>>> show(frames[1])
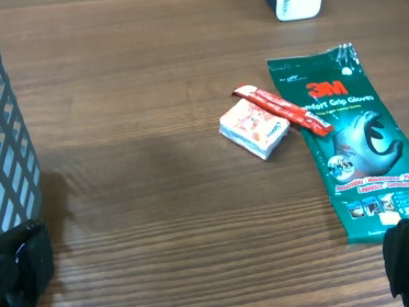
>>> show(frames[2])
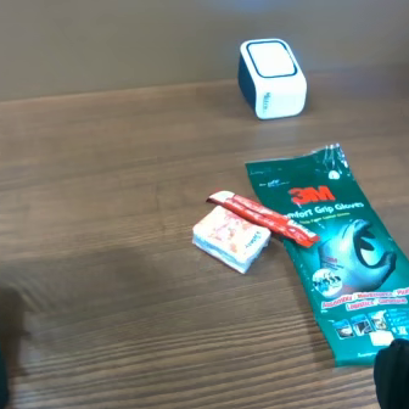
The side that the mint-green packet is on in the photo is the right.
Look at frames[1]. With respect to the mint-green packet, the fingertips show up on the left side of the frame.
